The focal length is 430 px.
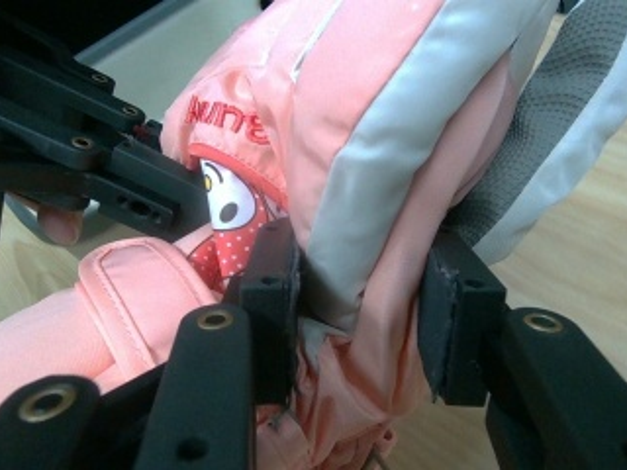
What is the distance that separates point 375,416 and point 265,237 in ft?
0.155

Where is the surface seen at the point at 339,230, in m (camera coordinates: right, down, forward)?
(0.005, -0.001, 0.084)

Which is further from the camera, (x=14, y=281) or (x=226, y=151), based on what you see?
(x=14, y=281)

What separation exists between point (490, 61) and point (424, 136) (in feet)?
0.054

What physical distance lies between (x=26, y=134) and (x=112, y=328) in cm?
7.2

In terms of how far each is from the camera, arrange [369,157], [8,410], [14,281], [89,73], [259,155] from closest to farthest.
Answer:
[8,410]
[369,157]
[259,155]
[89,73]
[14,281]

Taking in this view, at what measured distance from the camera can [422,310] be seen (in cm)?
9.3

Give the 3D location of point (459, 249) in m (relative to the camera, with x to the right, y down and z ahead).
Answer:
(0.031, 0.003, 0.090)

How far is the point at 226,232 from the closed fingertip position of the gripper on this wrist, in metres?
0.032

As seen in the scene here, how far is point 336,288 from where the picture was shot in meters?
0.091

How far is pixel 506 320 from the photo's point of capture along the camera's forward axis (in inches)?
2.85

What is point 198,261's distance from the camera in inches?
4.17

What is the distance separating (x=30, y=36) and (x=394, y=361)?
16.4 centimetres

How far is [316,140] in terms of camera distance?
8.1cm

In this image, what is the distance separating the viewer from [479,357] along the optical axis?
7.9 centimetres

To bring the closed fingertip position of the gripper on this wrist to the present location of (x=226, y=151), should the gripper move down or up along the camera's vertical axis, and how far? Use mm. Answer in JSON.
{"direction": "up", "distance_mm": 29}

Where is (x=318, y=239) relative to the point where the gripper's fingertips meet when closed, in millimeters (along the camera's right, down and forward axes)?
(-7, -7, -25)

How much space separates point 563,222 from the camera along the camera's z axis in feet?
0.840

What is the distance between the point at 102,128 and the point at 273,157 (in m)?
0.082

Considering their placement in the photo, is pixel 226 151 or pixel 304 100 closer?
pixel 304 100

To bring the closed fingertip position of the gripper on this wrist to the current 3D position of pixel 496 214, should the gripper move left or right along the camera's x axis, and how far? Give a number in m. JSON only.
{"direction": "right", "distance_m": 0.034}

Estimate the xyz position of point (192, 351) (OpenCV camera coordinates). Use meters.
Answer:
(-0.017, 0.017, 0.061)

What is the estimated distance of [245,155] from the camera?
10.4cm

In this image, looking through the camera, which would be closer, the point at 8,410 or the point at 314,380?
the point at 8,410

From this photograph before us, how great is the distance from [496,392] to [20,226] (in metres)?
0.415

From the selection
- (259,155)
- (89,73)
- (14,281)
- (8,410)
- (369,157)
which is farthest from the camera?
(14,281)

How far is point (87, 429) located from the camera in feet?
0.166
